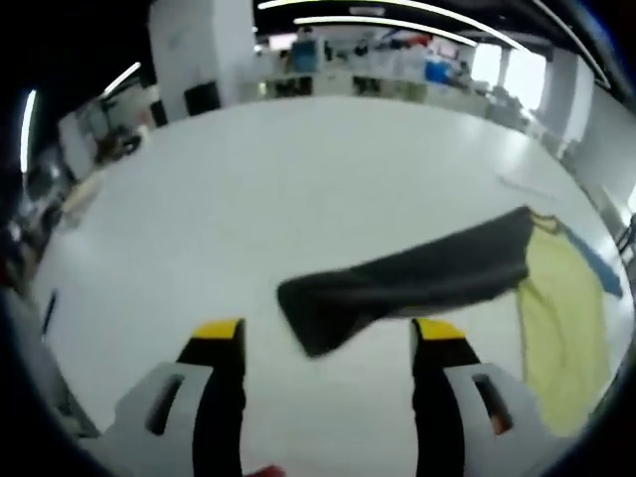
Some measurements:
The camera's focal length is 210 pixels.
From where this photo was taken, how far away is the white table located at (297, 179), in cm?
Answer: The white table located at (297, 179) sits about 34.3 centimeters away.
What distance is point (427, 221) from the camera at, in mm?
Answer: Its depth is about 272 millimeters.
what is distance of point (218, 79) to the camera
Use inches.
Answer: I'd say 65.3 inches.
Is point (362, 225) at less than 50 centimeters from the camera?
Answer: Yep.
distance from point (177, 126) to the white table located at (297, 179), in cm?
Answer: 92.0 centimeters or so.
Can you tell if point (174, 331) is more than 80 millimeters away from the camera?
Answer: Yep.
